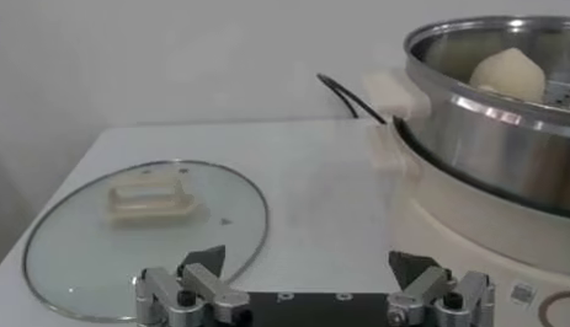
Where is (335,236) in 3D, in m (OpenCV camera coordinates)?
(0.060, 0.087, 0.484)

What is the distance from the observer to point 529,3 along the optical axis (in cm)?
63.9

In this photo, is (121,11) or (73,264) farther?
(121,11)

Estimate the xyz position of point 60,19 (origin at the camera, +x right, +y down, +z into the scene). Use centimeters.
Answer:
(-35.5, -22.9, 63.6)

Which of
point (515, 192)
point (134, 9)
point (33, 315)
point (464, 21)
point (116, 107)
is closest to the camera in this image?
point (515, 192)

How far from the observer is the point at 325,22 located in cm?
65.0

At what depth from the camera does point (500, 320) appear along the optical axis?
1.112 ft

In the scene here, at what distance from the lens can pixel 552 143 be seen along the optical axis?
0.254 metres

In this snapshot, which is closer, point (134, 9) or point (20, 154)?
point (134, 9)

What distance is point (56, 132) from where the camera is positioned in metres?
0.739

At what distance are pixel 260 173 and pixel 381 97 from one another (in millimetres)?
295

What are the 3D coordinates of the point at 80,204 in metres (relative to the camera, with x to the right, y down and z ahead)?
(-0.269, 0.054, 0.533)

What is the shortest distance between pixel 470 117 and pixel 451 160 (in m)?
0.041

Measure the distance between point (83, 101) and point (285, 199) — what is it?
1.382ft

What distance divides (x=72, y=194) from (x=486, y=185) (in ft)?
1.674

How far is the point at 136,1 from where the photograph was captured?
626 millimetres

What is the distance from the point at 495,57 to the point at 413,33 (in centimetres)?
10.7

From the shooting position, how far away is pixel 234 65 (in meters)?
0.684

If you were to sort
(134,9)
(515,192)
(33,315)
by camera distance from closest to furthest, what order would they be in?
(515,192), (33,315), (134,9)

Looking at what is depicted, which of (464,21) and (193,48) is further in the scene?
(193,48)

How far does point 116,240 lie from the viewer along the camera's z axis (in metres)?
0.472

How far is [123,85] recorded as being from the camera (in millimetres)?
697

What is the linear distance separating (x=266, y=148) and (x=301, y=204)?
15.6 cm
